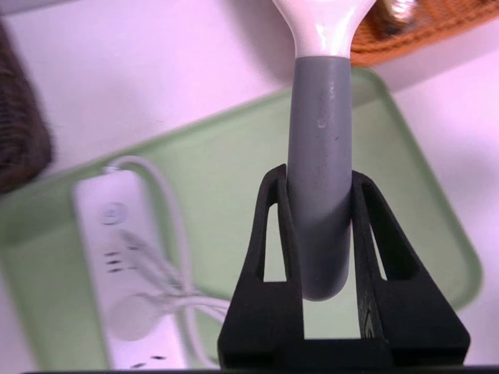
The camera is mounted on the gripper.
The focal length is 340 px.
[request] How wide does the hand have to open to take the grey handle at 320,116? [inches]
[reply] Around 0.9 in.
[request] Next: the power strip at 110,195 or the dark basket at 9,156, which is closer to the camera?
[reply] The dark basket.
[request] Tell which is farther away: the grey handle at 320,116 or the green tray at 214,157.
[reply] The green tray.
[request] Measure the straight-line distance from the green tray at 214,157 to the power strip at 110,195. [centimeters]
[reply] Around 9.5 cm.
